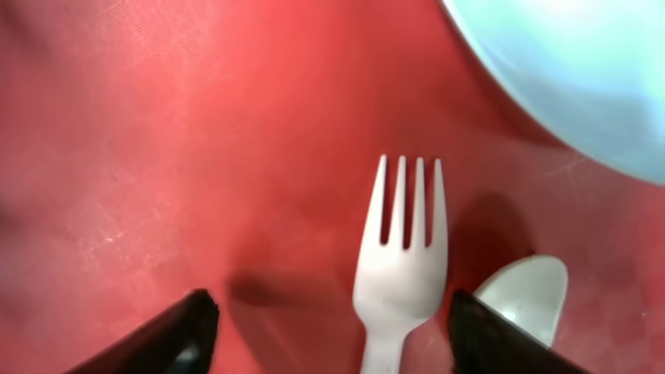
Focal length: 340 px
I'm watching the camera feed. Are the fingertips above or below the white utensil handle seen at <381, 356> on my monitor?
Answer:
above
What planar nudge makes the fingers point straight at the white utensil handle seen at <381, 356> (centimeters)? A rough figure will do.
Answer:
right 2 centimeters, then down 3 centimeters
